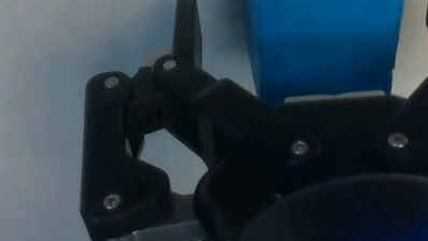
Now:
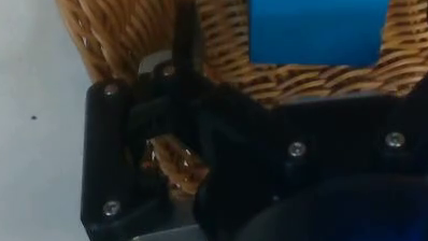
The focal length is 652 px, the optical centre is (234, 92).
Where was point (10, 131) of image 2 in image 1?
out of view
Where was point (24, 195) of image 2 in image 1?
out of view
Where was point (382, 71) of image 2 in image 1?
out of view
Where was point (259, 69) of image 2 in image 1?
out of view
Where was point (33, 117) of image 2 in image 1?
out of view
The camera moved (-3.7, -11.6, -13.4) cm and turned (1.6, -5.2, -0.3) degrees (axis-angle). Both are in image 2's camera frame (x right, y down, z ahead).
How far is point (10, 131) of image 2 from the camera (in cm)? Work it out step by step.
Match in image 1: out of view, so can't triangulate
Depth: about 35.4 cm
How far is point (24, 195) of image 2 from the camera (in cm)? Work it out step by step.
Match in image 1: out of view, so can't triangulate
Depth: about 38.3 cm
